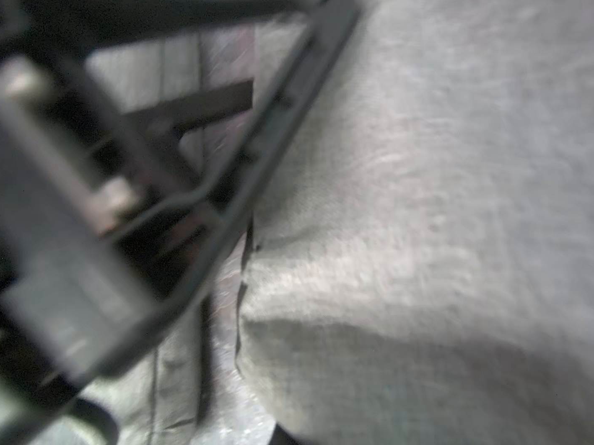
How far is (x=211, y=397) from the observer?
15.7 centimetres

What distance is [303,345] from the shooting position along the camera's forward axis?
85mm

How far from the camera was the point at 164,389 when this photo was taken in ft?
0.450

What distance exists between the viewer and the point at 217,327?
0.516 feet

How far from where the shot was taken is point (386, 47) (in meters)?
0.062

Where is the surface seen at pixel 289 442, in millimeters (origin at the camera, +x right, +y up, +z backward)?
(-1, -44, -62)

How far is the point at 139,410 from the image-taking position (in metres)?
0.136

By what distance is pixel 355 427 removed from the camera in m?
0.069

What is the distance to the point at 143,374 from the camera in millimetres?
138

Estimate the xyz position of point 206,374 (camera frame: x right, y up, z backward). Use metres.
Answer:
(-0.048, -0.077, -0.161)

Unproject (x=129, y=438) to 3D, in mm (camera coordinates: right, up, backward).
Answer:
(-74, -91, -136)

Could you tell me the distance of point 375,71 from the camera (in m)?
0.064
